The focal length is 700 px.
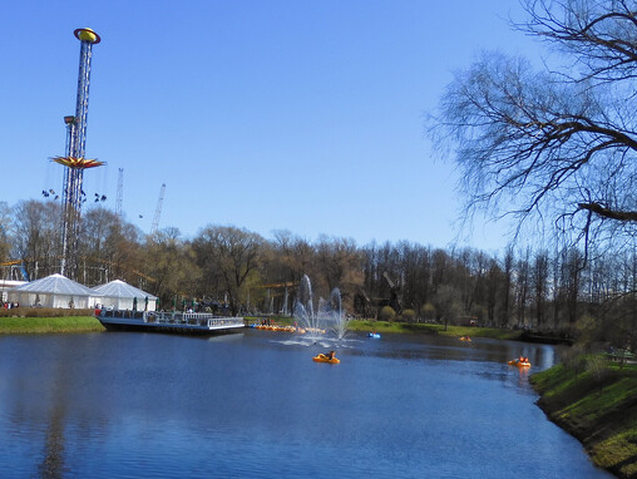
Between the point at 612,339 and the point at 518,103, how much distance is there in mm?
12011

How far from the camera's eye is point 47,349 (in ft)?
121

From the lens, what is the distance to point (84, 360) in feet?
105

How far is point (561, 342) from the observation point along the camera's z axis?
79.2 m

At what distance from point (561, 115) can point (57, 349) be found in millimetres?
31485

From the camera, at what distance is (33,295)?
62200 mm

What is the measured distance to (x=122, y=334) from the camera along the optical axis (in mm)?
57660

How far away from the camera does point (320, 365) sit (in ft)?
127

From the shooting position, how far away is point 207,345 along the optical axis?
1995 inches

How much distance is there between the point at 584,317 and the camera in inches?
1175

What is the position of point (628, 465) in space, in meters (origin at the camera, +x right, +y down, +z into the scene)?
(6.51, 4.82, 15.74)

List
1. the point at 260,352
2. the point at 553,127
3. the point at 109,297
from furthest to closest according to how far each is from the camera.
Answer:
the point at 109,297, the point at 260,352, the point at 553,127

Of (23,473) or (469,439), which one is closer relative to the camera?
(23,473)

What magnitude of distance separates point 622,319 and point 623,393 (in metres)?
6.37

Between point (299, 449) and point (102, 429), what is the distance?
15.0 feet

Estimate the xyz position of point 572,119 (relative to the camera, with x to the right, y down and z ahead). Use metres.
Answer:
(4.66, -2.21, 13.84)

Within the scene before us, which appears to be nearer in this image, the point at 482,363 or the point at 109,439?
the point at 109,439

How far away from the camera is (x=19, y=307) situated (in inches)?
2127

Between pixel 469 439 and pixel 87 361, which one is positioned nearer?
pixel 469 439

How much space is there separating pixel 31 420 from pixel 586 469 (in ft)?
41.7

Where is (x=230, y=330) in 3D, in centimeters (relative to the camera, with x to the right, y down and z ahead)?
(-915, 935, 7145)

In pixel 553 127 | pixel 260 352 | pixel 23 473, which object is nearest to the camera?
pixel 23 473

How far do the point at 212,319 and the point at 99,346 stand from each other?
28055 millimetres
